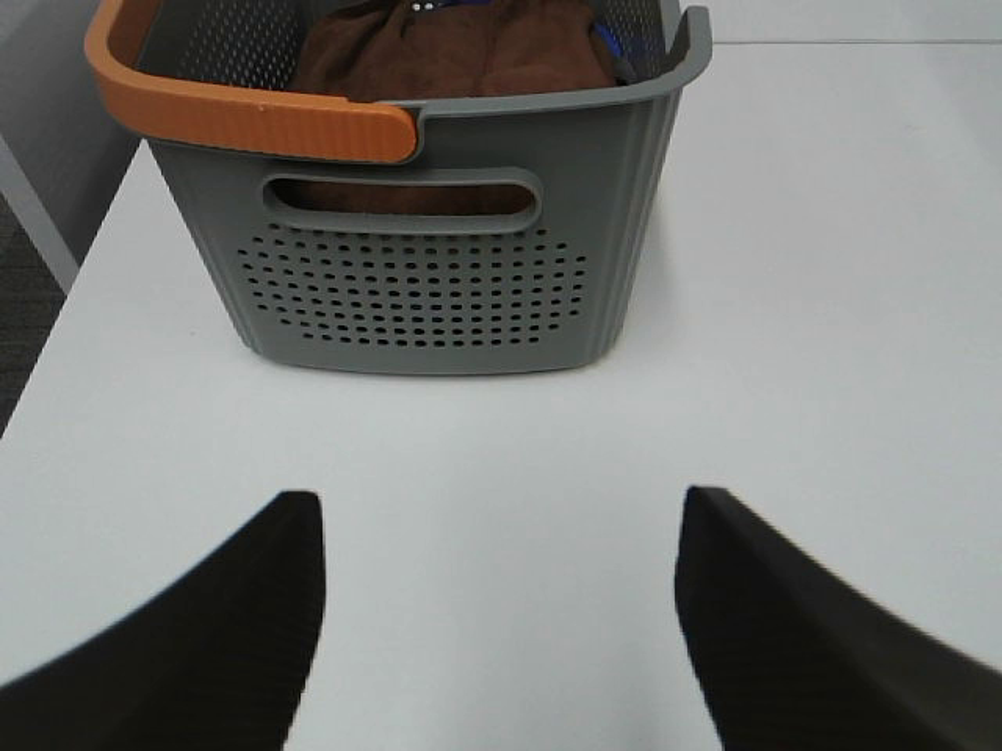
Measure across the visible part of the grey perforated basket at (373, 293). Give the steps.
True size ~ 23.3 cm
Edges: (223, 298), (663, 161)
Size in the image = sqrt((663 - 223)**2 + (298 - 161)**2) = 461 px
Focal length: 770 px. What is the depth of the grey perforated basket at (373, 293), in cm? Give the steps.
Distance from the camera = focal length * true size / size in the image = 770 * 23.3 / 461 = 38.9 cm
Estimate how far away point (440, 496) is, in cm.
40.1
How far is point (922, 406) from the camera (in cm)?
43.9
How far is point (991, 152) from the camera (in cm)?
59.2
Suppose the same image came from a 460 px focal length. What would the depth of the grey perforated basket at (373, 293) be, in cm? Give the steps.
Distance from the camera = focal length * true size / size in the image = 460 * 23.3 / 461 = 23.2 cm
